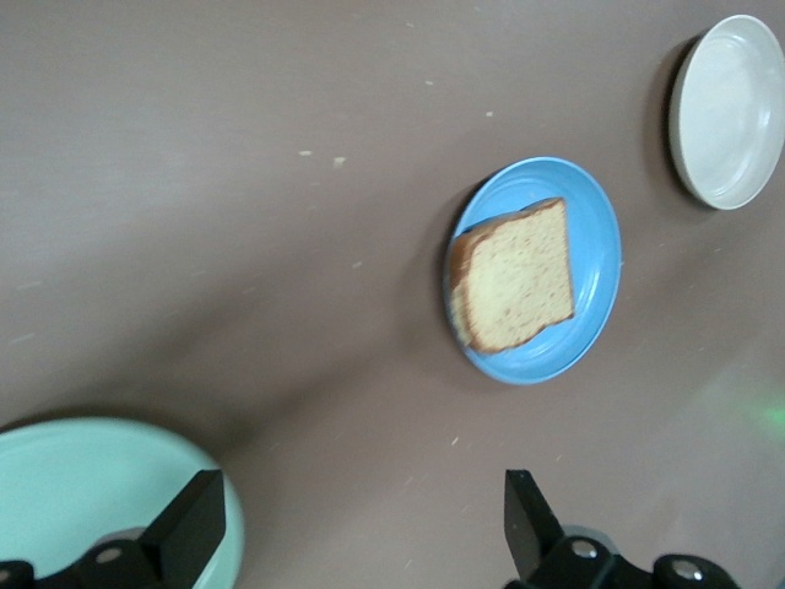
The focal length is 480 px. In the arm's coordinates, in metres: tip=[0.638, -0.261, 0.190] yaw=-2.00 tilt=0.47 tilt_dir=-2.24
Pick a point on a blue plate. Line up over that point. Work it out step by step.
Blue plate: at (524, 183)
Where the gripper would land: (258, 340)
Error right in the picture ≈ 0.234 m
Error up in the picture ≈ 0.109 m
Picture right, in the arm's axes = (cos(yaw), sin(yaw)) = (cos(-2.00), sin(-2.00)) = (-0.416, -0.909)
Picture up, in the arm's axes = (-sin(yaw), cos(yaw)) = (0.909, -0.416)
Move = error right × picture right + error up × picture up = 0.234 × (-0.416, -0.909) + 0.109 × (0.909, -0.416) = (0.002, -0.258) m
Target = tip + move = (0.638, -0.261) + (0.002, -0.258) = (0.640, -0.519) m
Length of the move = √(0.002² + (-0.258)²) = 0.258 m
Lined up before the move (within 0.02 m)? 0.258 ≥ 0.02, so no
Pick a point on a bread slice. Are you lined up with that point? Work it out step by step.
Bread slice: at (510, 282)
Where the gripper would land: (258, 340)
Error right in the picture ≈ 0.200 m
Error up in the picture ≈ 0.028 m
Picture right, in the arm's axes = (cos(yaw), sin(yaw)) = (cos(-2.00), sin(-2.00)) = (-0.416, -0.909)
Picture up, in the arm's axes = (-sin(yaw), cos(yaw)) = (0.909, -0.416)
Move = error right × picture right + error up × picture up = 0.200 × (-0.416, -0.909) + 0.028 × (0.909, -0.416) = (-0.058, -0.193) m
Target = tip + move = (0.638, -0.261) + (-0.058, -0.193) = (0.580, -0.454) m
Length of the move = √((-0.058)² + (-0.193)²) = 0.202 m
Lined up (within 0.02 m)? 0.202 ≥ 0.02, so no
